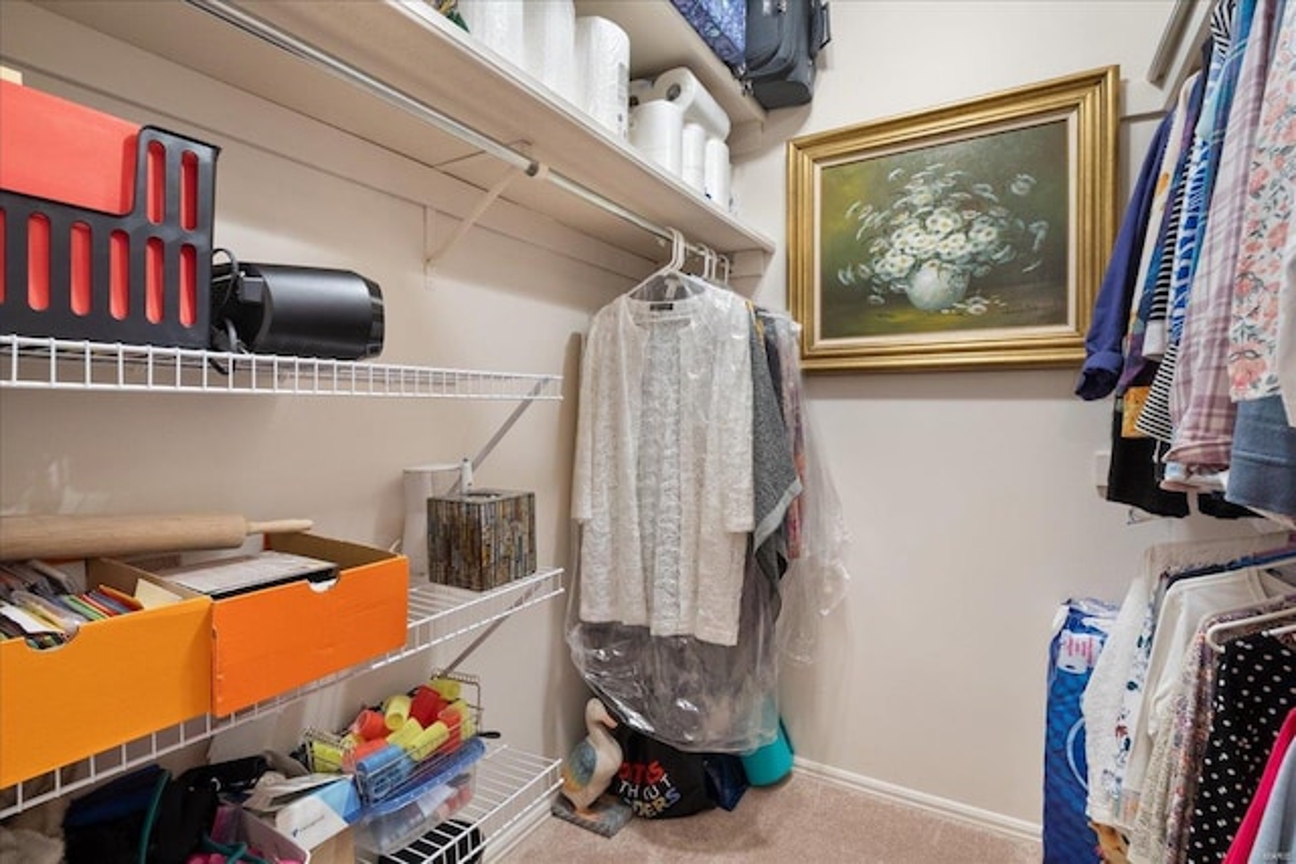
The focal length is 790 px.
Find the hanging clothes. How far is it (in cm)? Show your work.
Location: (665, 464)
Edge pixels: (661, 634), (681, 278)
Apparent span = √((681 − 661)² + (634 − 278)²) = 357 px
Physical span ≈ 85.2 cm
Depth = focal length × physical span ÷ apparent span = 790 × 85.2 ÷ 357 = 188.5 cm
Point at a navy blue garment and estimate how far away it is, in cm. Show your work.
Location: (1120, 280)
Edge pixels: (1090, 399), (1167, 114)
Apparent span = √((1167 − 1090)² + (399 − 114)²) = 295 px
Physical span ≈ 54.5 cm
Depth = focal length × physical span ÷ apparent span = 790 × 54.5 ÷ 295 = 145.9 cm
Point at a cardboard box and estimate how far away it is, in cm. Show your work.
Location: (306, 624)
Edge pixels: (211, 678), (408, 567)
Apparent span = √((408 − 211)² + (678 − 567)²) = 226 px
Physical span ≈ 29.4 cm
Depth = focal length × physical span ÷ apparent span = 790 × 29.4 ÷ 226 = 102.8 cm
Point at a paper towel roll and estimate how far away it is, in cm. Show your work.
Location: (604, 71)
Edge pixels: (594, 17), (614, 134)
Apparent span = √((614 − 594)² + (134 − 17)²) = 119 px
Physical span ≈ 24.4 cm
Depth = focal length × physical span ÷ apparent span = 790 × 24.4 ÷ 119 = 162.0 cm
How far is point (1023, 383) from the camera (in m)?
2.006
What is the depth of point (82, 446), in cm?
113.9
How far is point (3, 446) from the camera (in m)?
1.076
